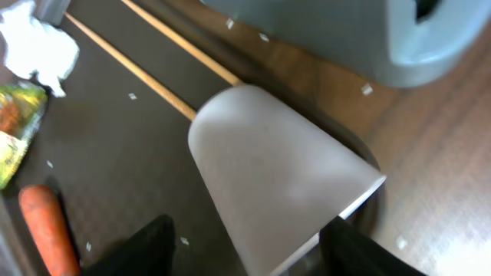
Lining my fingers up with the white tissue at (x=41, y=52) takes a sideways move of 23.6 cm left.
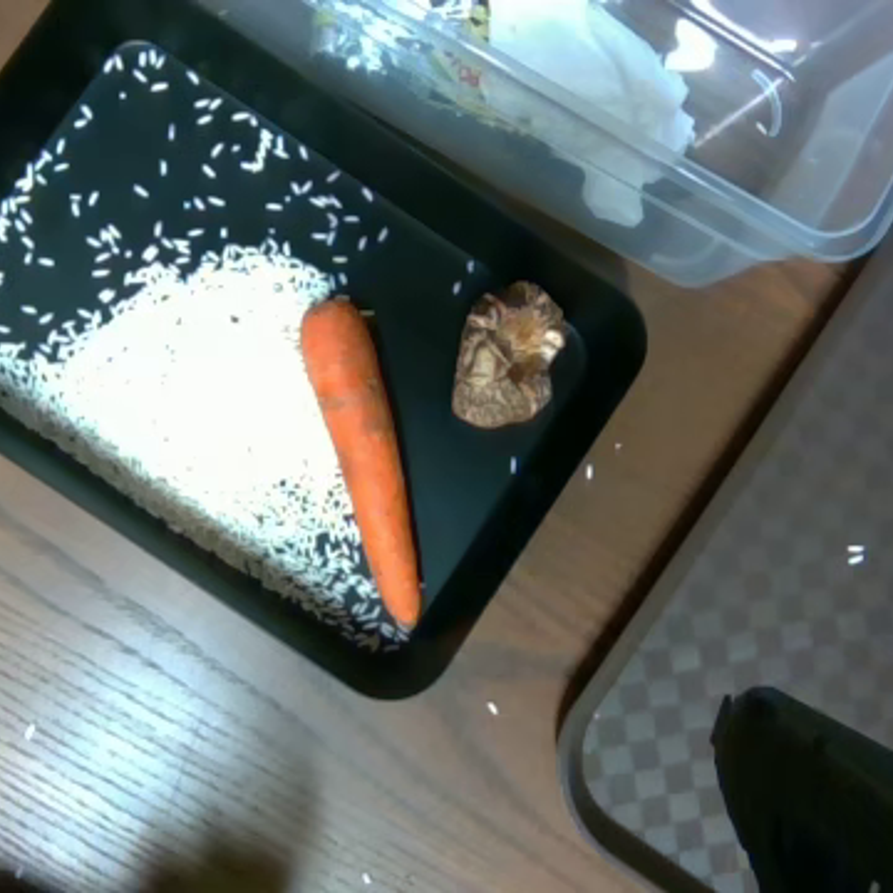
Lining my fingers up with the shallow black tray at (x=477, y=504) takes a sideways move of 5.8 cm right.
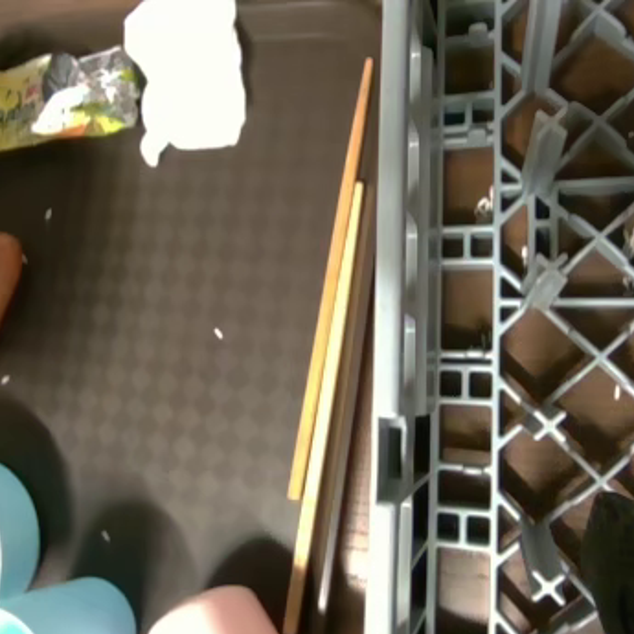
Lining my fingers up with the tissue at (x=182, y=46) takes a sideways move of 5.9 cm left.
